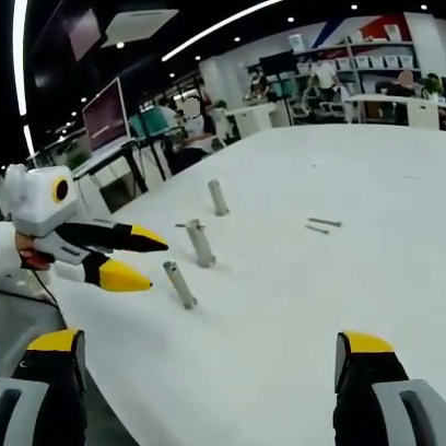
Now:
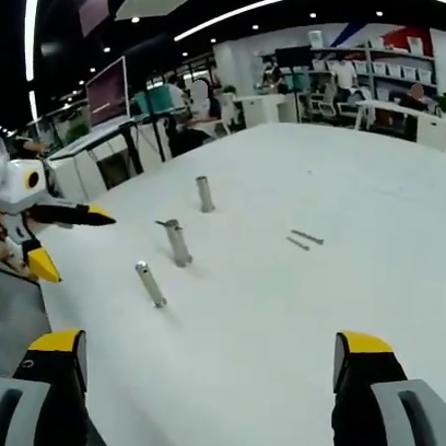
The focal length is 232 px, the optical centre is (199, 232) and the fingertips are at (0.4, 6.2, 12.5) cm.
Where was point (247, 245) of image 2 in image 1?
[268, 238]
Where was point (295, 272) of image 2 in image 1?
[317, 258]
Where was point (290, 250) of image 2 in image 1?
[310, 237]
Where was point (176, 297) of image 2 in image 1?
[205, 297]
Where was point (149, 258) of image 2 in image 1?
[175, 259]
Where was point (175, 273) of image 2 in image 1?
[201, 273]
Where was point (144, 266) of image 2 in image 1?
[173, 263]
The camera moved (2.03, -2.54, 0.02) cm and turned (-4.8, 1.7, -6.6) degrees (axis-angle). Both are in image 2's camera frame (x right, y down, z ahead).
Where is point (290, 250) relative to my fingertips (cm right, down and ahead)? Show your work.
In image 1: (310, 237)
Lens distortion: significant, but it mostly cancels in the depth
Corrected for the turn = (310, 237) rotated by (4.8, -1.7, 6.6) degrees = (301, 230)
Disparity in y = 230 - 250 = -20 px
Pixels from centre = 230 - 232 = -2 px
Depth = (focal length * move down - pixels from centre * move ahead) / disparity = (232 * (-2.54) - (-2) * 0.02) / (-20) = (-589.28 - (-0.04)) / (-20) = -589.24 / (-20) = 29.5 cm
Right of the camera ~ 12.2 cm
Down from the camera ~ 2.4 cm
Offset = (right, down, depth) - fingertips = (12.2, 2.4, 29.5) - (0.4, 6.2, 12.5) = (11.8, -3.8, 17.0) cm
If I closed now, would that point be between the fingertips? no
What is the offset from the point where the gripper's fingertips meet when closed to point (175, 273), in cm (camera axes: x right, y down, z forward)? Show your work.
In image 1: (201, 273)
Lens distortion: small
Corrected for the turn = (201, 273) rotated by (4.8, -1.7, 6.6) degrees = (191, 253)
Disparity in y = 253 - 273 = -20 px
Pixels from centre = 253 - 232 = 21 px
Depth = (focal length * move down - pixels from centre * move ahead) / disparity = (232 * (-2.54) - 21 * 0.02) / (-20) = (-589.28 - 0.42) / (-20) = -589.7 / (-20) = 29.5 cm
Right of the camera = (x - centre x) * depth / focal length = (175 - 199) * 29.5 / 232 = -3.1 cm
Down from the camera = (y - centre y) * depth / focal length = (273 - 232) * 29.5 / 232 = 5.2 cm
Offset = (right, down, depth) - fingertips = (-3.1, 5.2, 29.5) - (0.4, 6.2, 12.5) = (-3.5, -1.0, 17.0) cm
If I closed now, would that point be between the fingertips? no
